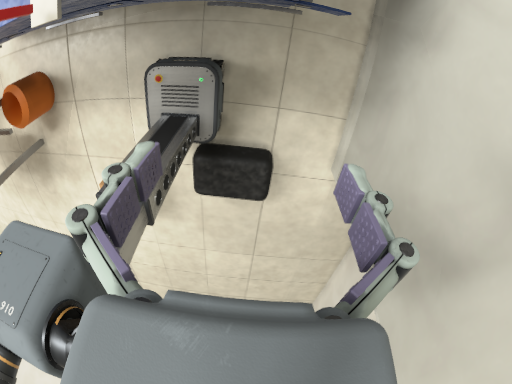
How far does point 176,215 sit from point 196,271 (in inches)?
36.02

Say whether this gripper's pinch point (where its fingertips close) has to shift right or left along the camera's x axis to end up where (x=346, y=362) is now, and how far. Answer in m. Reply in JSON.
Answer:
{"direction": "right", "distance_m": 0.022}

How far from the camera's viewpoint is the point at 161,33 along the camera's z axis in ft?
3.736

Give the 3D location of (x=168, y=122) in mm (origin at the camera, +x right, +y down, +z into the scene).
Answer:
(-443, -352, 1144)

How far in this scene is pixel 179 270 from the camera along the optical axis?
266.1 centimetres

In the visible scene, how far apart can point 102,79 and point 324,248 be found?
2.389 m

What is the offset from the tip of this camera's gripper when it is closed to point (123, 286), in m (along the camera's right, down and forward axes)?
(-0.040, 0.046, -0.072)

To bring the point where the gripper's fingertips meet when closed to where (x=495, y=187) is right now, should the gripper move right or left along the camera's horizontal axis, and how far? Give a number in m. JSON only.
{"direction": "right", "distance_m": 0.575}

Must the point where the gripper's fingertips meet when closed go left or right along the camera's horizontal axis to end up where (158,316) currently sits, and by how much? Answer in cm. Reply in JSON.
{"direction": "left", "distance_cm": 1.8}

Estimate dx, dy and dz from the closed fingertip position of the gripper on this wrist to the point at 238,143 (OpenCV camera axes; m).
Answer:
(-0.115, -0.312, 1.472)

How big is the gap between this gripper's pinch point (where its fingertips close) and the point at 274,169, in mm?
1608

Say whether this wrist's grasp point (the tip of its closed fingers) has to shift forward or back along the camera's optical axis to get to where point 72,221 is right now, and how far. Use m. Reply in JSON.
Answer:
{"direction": "back", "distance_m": 0.064}

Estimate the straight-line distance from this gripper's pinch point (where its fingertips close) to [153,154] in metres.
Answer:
0.055

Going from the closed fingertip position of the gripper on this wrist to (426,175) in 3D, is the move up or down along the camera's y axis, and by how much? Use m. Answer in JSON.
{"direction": "up", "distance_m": 0.040}

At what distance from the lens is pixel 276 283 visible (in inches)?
108.29

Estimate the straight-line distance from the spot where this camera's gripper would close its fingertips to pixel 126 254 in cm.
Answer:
60.6

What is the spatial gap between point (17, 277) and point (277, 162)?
1.590 m

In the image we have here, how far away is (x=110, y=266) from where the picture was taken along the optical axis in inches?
2.61

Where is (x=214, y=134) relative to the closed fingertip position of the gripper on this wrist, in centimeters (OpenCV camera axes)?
(-22.6, -30.3, 116.5)

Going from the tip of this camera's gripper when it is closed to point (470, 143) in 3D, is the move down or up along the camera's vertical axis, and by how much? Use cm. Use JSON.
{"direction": "up", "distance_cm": 11.7}
